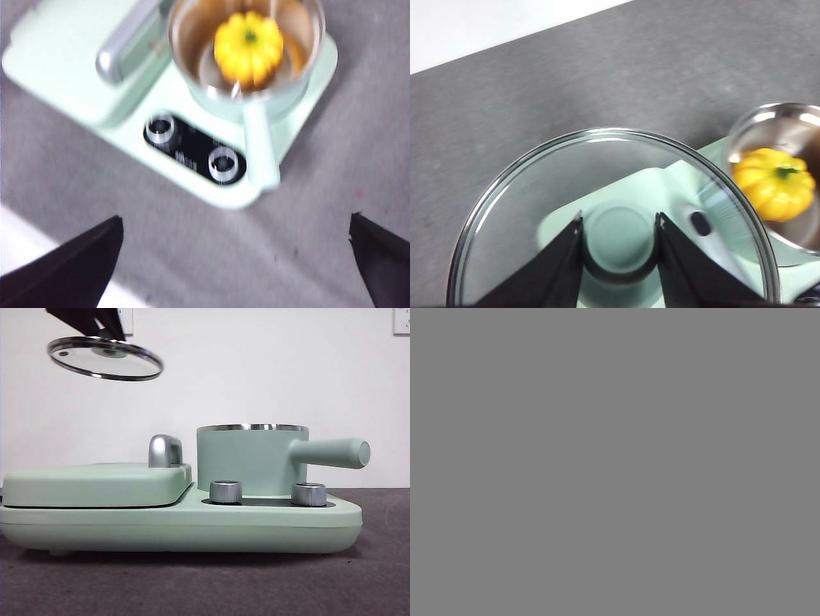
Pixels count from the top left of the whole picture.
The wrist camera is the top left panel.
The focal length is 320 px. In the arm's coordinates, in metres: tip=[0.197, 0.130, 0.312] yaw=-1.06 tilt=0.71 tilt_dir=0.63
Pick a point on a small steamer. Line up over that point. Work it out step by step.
Small steamer: pixel (248, 47)
Going straight down, the gripper lands at: (260, 249)
Gap right in the picture ≈ -0.005 m
Gap up in the picture ≈ 0.206 m
Picture right, in the arm's axes = (cos(yaw), sin(yaw)) = (cos(-1.06), sin(-1.06)) = (0.489, -0.872)
Picture up, in the arm's axes = (-sin(yaw), cos(yaw)) = (0.872, 0.489)
Move = gap right · picture right + gap up · picture up = -0.005 · (0.489, -0.872) + 0.206 · (0.872, 0.489) = (0.177, 0.105) m
New position = tip + move = (0.197, 0.130) + (0.177, 0.105) = (0.374, 0.235) m
Distance to move = √(0.177² + 0.105²) = 0.206 m
Lined up before the move (within 0.02 m)? 0.206 ≥ 0.02, so no
